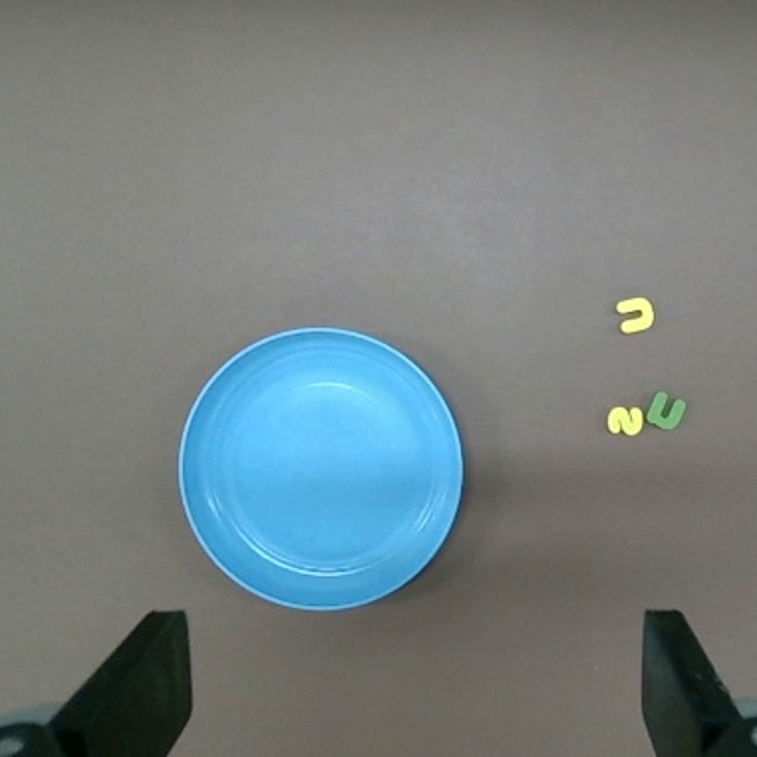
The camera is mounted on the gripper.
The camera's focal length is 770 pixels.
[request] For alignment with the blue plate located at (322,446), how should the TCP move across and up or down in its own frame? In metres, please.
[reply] 0.094 m to the left, then 0.051 m down
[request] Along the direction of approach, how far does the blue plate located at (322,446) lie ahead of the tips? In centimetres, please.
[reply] approx. 38.9 cm
